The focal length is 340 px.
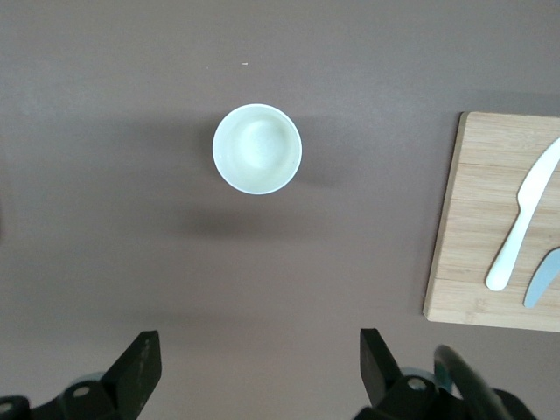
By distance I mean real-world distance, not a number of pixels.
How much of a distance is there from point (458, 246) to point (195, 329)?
32.6 cm

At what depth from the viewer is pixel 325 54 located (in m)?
0.342

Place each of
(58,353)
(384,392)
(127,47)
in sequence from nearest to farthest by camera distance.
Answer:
(384,392), (127,47), (58,353)

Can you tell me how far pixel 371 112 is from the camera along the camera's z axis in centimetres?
35.3

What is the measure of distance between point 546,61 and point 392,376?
377mm

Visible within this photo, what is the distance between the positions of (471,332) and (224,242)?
1.048 ft

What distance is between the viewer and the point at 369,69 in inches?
13.51

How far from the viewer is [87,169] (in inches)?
14.95

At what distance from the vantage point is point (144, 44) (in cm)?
34.5

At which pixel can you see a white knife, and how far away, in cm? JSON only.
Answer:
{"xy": [525, 214], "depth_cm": 35.6}

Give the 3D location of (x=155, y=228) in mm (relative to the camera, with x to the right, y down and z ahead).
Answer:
(-148, 20, 394)

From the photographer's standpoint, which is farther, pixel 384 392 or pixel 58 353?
pixel 58 353

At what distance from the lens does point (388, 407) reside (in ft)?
0.302

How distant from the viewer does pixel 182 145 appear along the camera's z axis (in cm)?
37.0

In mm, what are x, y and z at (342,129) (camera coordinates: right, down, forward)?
(64, -87, 359)

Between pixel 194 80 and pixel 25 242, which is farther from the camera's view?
pixel 25 242

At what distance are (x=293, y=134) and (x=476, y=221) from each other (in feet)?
0.737

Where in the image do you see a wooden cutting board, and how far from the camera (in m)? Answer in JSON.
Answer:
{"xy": [489, 220], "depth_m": 0.361}

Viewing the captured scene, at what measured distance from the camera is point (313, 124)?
359 mm
